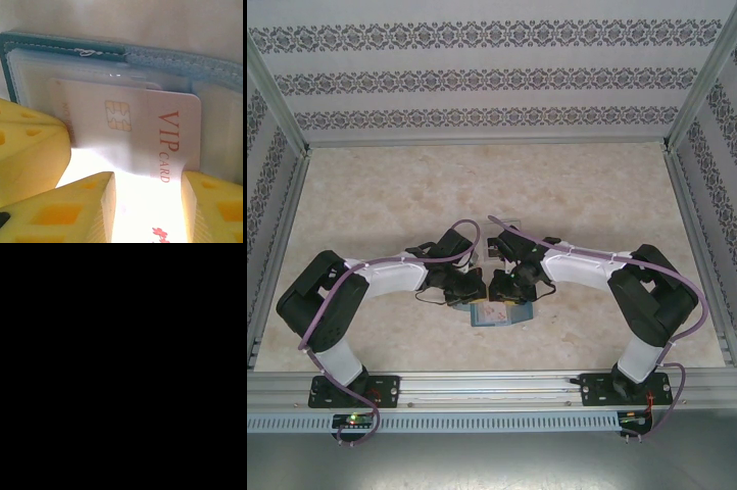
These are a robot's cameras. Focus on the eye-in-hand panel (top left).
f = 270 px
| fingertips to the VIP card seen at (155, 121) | 24 mm. |
